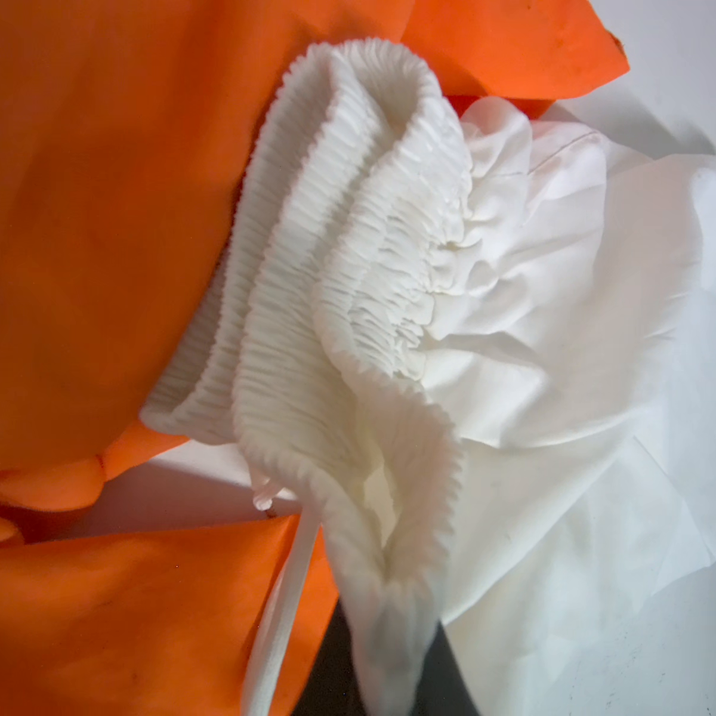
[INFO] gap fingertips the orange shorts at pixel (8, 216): 0.104 m
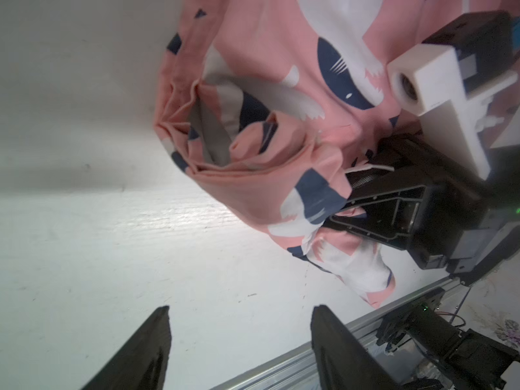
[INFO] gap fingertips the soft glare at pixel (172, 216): 0.080 m
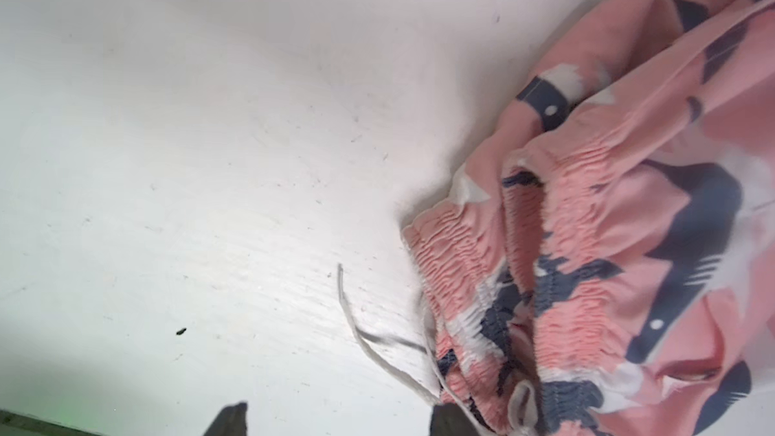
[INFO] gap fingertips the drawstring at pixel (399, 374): 0.144 m
